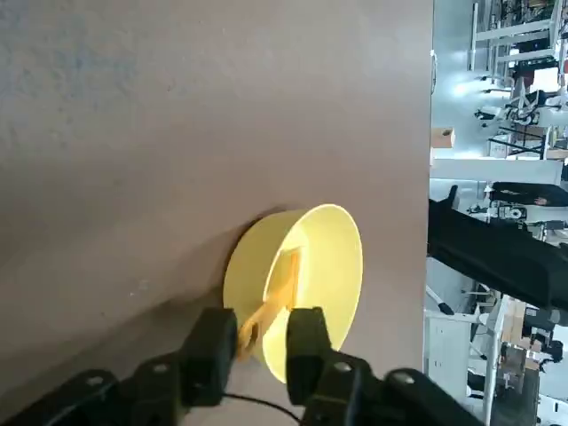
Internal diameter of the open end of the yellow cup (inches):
4.3
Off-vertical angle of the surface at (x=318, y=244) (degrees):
21
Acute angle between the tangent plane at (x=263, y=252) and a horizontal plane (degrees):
75
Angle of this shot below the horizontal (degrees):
38
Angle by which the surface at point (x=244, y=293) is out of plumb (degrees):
14
